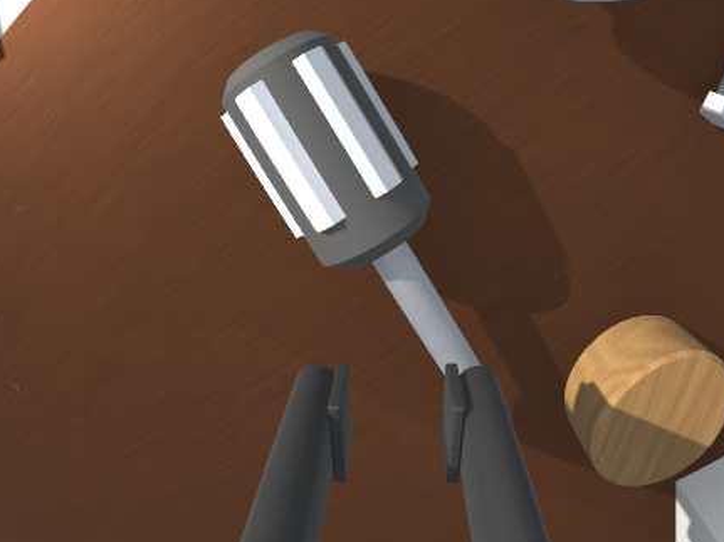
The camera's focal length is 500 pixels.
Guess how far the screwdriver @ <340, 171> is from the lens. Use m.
approx. 0.081 m
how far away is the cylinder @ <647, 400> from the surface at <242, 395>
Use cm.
approx. 10.1 cm
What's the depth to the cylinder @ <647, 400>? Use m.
approx. 0.097 m
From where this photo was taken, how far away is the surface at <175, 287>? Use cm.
approx. 11.8 cm
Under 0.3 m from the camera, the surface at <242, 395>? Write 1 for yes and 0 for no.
1
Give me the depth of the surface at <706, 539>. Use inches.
approx. 4.5 in
